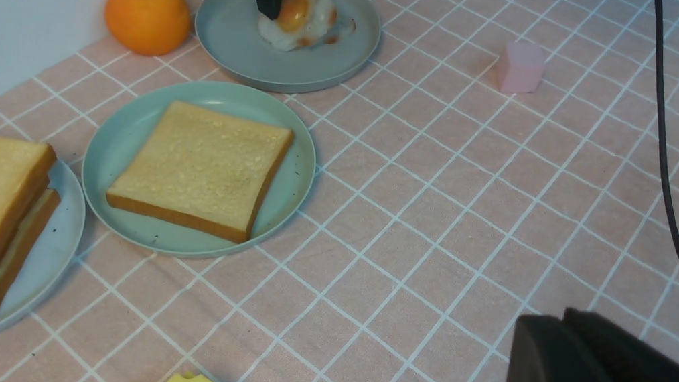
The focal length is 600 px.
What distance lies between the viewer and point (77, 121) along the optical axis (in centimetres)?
54.5

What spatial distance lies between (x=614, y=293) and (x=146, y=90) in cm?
44.4

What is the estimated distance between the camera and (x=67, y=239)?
1.517 ft

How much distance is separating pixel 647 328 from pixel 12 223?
1.542 feet

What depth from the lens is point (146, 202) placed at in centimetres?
46.8

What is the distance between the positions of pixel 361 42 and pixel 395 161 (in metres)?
0.16

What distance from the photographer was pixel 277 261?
1.533 feet

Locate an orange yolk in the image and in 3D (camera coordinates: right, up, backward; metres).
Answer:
[303,16], at (-0.036, 0.170, -0.596)

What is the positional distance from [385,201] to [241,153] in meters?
0.13

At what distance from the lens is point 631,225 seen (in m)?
0.51

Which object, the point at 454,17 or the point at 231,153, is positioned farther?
the point at 454,17

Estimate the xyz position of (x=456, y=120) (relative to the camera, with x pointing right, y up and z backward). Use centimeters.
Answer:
(11.0, 6.7, -57.7)

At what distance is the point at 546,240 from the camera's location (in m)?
0.50

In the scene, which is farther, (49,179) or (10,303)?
(49,179)

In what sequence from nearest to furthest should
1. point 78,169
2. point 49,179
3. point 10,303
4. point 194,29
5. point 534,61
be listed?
point 10,303
point 49,179
point 78,169
point 534,61
point 194,29

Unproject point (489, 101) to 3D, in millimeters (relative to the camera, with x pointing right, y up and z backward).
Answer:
(146, 87, -596)

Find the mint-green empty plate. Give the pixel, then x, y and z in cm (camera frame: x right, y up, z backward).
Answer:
(114, 154), at (-19.3, 3.1, -51.7)

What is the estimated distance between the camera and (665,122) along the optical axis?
1.945 feet

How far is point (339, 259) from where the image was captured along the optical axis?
472 mm
